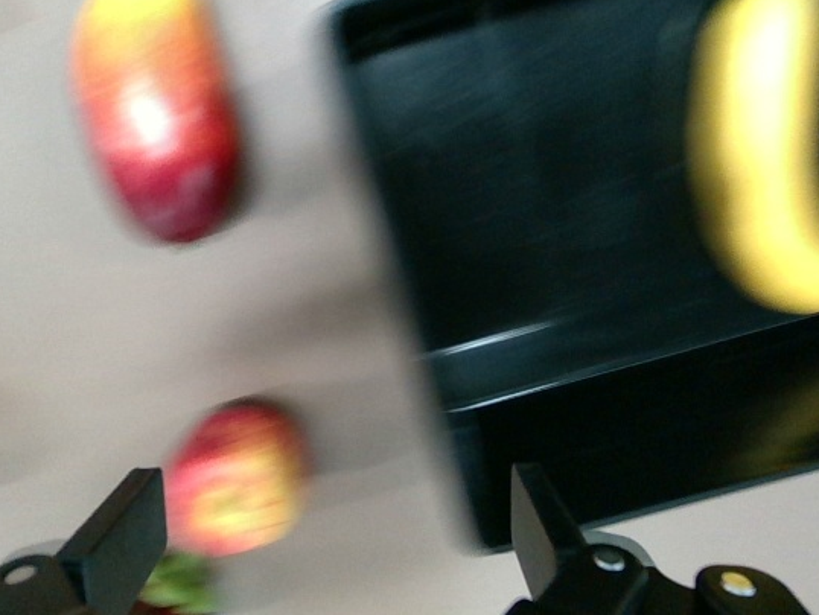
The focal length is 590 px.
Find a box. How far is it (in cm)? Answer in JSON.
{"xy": [557, 372], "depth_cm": 34.7}
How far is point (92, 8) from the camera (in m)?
0.236
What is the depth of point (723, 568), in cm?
10.1
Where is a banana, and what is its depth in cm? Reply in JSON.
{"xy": [769, 159], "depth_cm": 28.5}
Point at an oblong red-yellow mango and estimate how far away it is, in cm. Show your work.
Position in the image: (154, 98)
Edges: (83, 122), (230, 87)
Apparent span = √((230 - 83)² + (122 - 87)²) = 151 px
True span ≈ 6.1 cm
Depth = focal length × true span / apparent span = 590 × 6.1 / 151 = 23.8 cm
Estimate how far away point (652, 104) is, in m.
0.299
